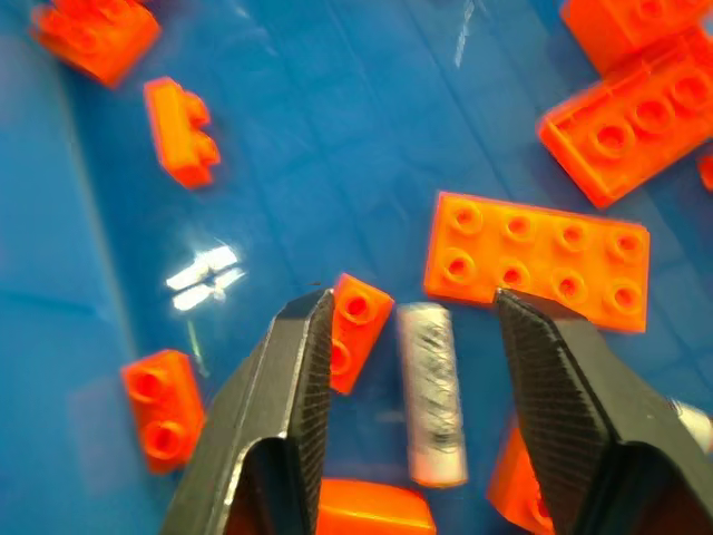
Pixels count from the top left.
How far would I have to move to get from the surface at [537, 99] to the battery at [432, 392] in a straight line? In inches, please. 4.2
Report the depth value at the surface at [360, 41]. In inches, please. 6.4
What's the distance to the surface at [537, 99] from the camera position? In inches, please. 5.9
How much farther into the scene does the surface at [665, 237] lie than the surface at [591, 479]? In inches, please. 2.7
the depth at the battery at [432, 392]? In inches, please. 4.7
If I'm looking through this camera, how far away is the surface at [611, 249]? In inches, please. 4.9
How far is the surface at [417, 193] from where the picture was taken? In inches, please. 5.8
